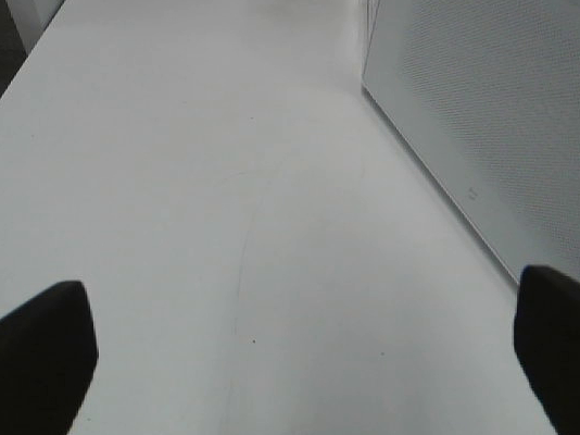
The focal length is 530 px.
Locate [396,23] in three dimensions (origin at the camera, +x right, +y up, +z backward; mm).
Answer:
(94, 170, -461)

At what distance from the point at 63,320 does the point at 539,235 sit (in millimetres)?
343

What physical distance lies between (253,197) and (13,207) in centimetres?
19.3

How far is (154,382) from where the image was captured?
36.9cm

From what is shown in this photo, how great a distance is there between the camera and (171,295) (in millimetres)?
407

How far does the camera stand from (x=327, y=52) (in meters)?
0.590

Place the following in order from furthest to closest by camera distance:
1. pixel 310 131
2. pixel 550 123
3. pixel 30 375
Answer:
1. pixel 310 131
2. pixel 550 123
3. pixel 30 375

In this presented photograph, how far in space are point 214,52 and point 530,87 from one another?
1.152ft

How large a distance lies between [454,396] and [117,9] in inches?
21.05

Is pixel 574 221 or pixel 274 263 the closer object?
pixel 574 221

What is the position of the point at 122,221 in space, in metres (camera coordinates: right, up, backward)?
(-0.137, -0.003, -0.444)

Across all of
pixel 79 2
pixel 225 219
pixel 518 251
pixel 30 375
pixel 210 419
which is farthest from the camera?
pixel 79 2

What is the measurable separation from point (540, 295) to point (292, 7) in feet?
1.958

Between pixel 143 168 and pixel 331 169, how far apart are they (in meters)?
0.168

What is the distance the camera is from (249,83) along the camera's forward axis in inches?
21.74

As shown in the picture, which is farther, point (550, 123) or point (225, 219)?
point (225, 219)

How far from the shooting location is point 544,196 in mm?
357

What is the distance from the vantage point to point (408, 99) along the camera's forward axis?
47.9cm

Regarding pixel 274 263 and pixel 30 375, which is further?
pixel 274 263

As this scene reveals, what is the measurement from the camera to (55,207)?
44.8cm

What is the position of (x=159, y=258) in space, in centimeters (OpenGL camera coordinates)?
(-10.2, -3.1, -42.5)

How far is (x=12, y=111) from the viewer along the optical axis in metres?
0.510

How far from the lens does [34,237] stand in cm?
43.0
